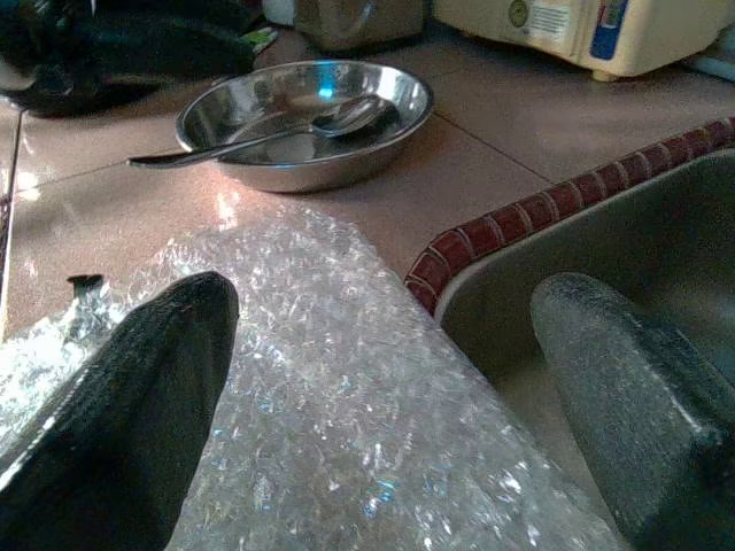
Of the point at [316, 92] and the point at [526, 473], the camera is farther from the point at [316, 92].
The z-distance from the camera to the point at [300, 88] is 13.6 inches.
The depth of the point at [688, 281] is 13.8 inches.
